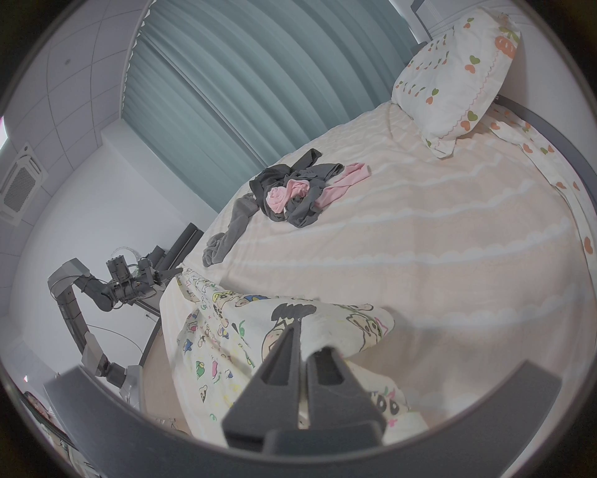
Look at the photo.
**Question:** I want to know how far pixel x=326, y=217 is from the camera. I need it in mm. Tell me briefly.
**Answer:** It's 340 millimeters away.

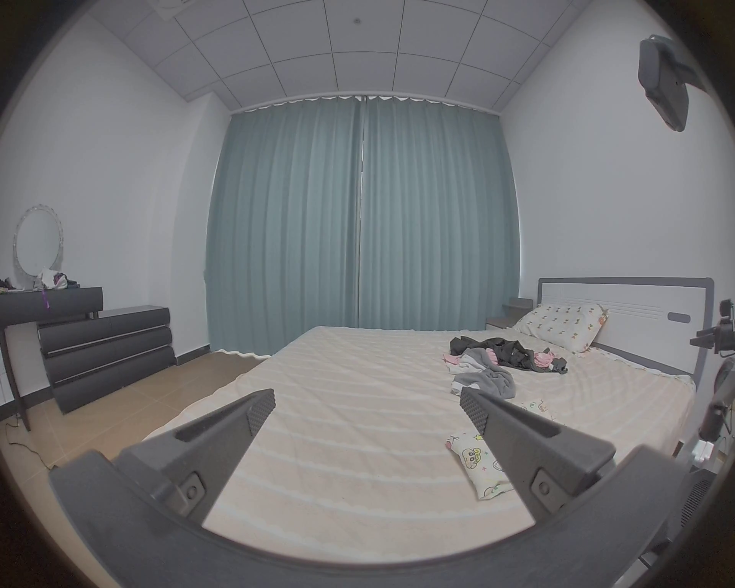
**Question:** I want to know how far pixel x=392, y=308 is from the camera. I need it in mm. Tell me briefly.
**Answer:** It's 1760 millimeters away.

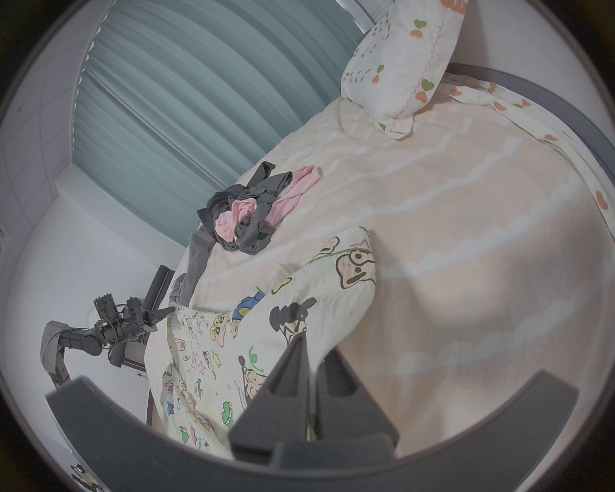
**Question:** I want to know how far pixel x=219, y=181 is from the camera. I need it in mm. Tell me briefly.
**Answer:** It's 1451 millimeters away.

